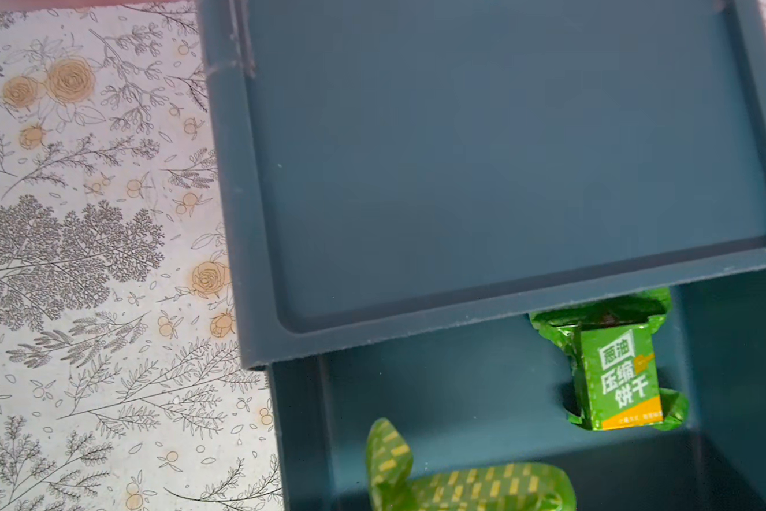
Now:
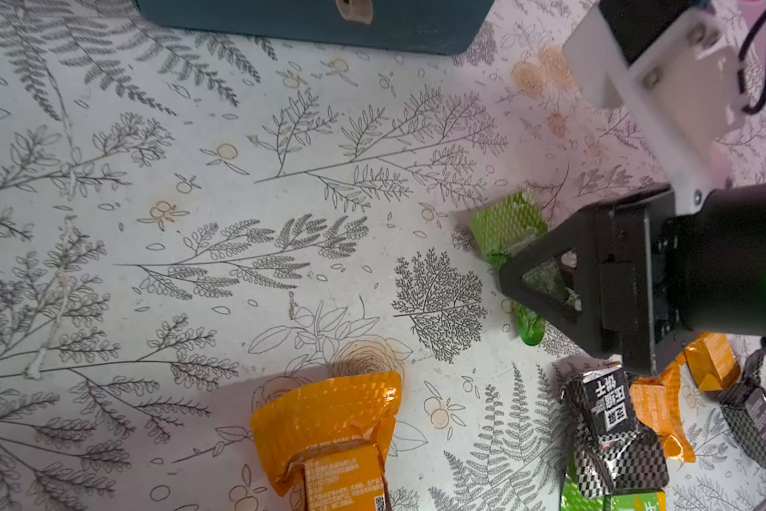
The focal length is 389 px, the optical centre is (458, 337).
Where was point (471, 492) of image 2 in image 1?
out of view
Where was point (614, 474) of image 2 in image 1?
out of view
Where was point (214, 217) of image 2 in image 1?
hidden
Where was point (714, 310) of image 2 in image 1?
moved
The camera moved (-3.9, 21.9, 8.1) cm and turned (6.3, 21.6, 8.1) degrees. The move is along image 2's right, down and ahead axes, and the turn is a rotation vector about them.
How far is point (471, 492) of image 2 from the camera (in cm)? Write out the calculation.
Match in image 1: out of view, so can't triangulate
Depth ≈ 20.4 cm
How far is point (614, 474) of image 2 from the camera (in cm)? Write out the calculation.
Match in image 1: out of view, so can't triangulate
Depth ≈ 21.6 cm
